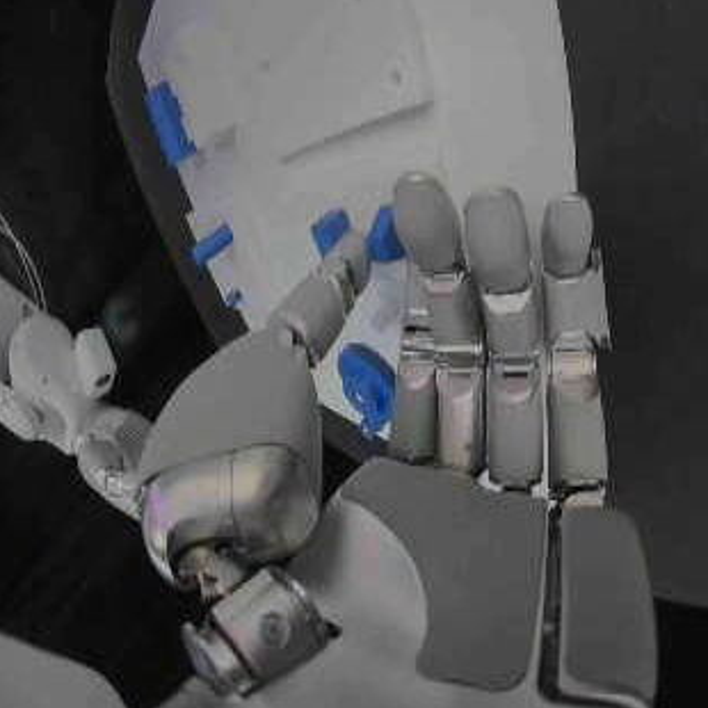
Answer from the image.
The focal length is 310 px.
**How much distance separates the camera from pixel [377, 149]? [metres] Answer in a sentence.**
Pixel [377, 149] appears at a camera distance of 0.126m.

**Pixel [636, 391] is how far from the camera? [metres] Answer in a sentence.**
In camera coordinates, pixel [636, 391] has a depth of 0.112m.

**I want to know how far pixel [551, 46] is from the camera. [metres] Answer in a sentence.**
Along the camera's viewing axis, pixel [551, 46] is 0.063m out.

**From where the camera sits, does pixel [282, 58] lie nearer than pixel [505, 151]?**
No

